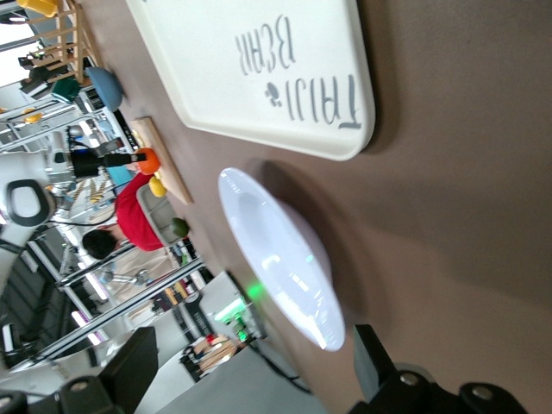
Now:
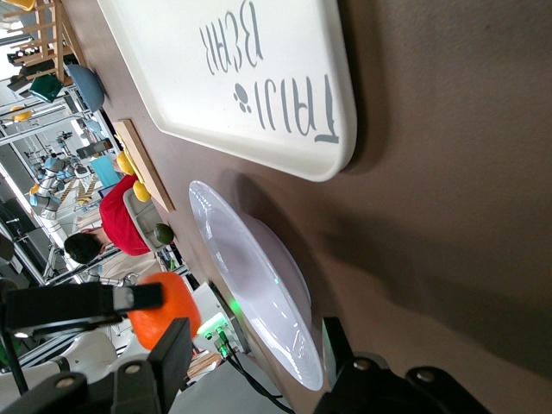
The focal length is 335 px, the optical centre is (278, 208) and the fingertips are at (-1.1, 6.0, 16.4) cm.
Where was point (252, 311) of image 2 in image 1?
[276, 287]
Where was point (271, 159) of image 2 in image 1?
[298, 144]
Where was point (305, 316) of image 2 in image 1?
[331, 284]
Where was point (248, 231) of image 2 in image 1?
[281, 207]
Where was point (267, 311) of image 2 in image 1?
[291, 286]
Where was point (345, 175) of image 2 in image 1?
[364, 155]
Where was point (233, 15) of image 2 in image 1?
[269, 27]
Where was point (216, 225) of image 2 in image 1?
[246, 209]
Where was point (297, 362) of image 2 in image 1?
[321, 327]
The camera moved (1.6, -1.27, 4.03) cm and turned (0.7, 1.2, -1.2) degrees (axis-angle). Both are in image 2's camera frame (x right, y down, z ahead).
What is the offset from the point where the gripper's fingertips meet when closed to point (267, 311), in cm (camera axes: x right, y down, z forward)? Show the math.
In image 1: (291, 286)
Lens distortion: small
Corrected for the turn = (291, 286) rotated by (-0.7, -1.2, 1.2) degrees = (282, 290)
Shift in y = 290 − 311 = -21 px
Pixels from centre = 290 − 208 = 82 px
Depth = (focal length × move down − pixels from centre × move ahead) / shift = (335 × (-1.27) − 82 × 4.03) / (-21) = (-425.45 − 330.46) / (-21) = -755.91 / (-21) = 36.0 cm
Right of the camera ≈ -1.1 cm
Down from the camera ≈ 11.2 cm
From the fingertips = (right, down, depth) − fingertips = (-1.1, 11.2, 36.0) − (-1.1, 6.0, 16.4) = (0.0, 5.2, 19.6) cm
Is that point where the fingertips would close? no
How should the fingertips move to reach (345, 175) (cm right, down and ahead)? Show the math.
In image 1: (364, 155)
Lens distortion: small
Corrected for the turn = (364, 155) rotated by (-0.7, -1.2, 1.2) degrees = (357, 161)
Shift in y = 161 − 175 = -14 px
Pixels from centre = 161 − 208 = -47 px
Depth = (focal length × move down − pixels from centre × move ahead) / shift = (335 × (-1.27) − (-47) × 4.03) / (-14) = (-425.45 − (-189.41)) / (-14) = -236.04 / (-14) = 16.9 cm
Right of the camera = (x − centre x) × depth / focal length = (345 − 278) × 16.9 / 335 = 3.4 cm
Down from the camera = (y − centre y) × depth / focal length = (175 − 208) × 16.9 / 335 = -1.7 cm
From the fingertips = (right, down, depth) − fingertips = (3.4, -1.7, 16.9) − (-1.1, 6.0, 16.4) = (4.5, -7.7, 0.5) cm
Is that point where the fingertips would close? no
